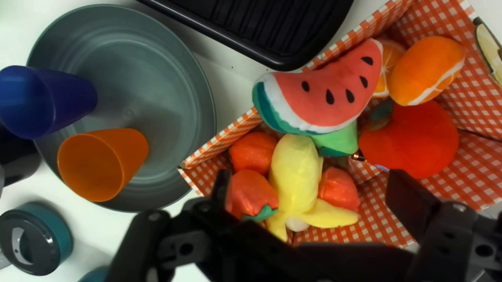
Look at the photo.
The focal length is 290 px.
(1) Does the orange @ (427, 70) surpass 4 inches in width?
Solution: Nope
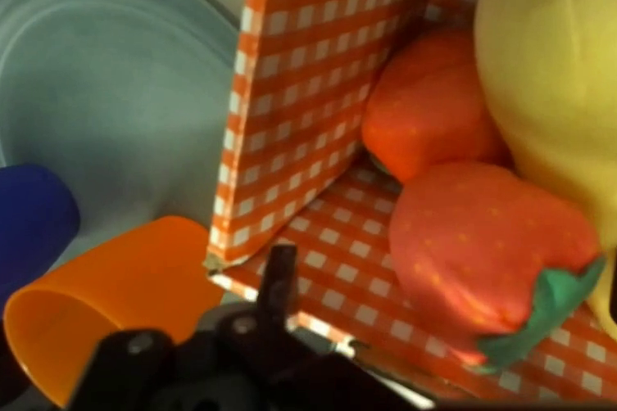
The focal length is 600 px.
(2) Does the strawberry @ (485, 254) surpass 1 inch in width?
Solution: Yep
